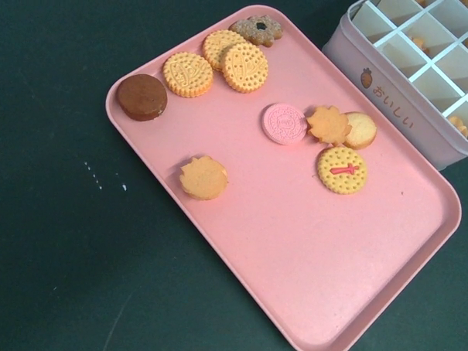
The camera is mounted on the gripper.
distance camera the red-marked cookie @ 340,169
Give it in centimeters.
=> 31.8 cm.
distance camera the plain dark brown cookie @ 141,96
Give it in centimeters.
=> 30.4 cm.
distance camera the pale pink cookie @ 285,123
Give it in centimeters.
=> 32.7 cm.
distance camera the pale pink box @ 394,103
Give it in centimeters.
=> 32.4 cm.
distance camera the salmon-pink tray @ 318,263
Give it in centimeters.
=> 29.5 cm.
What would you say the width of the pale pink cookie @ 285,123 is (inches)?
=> Around 1.7 in across.
